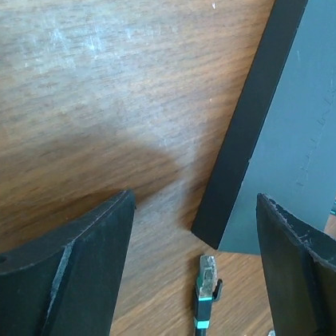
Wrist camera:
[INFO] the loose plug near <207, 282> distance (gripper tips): 6.5 cm
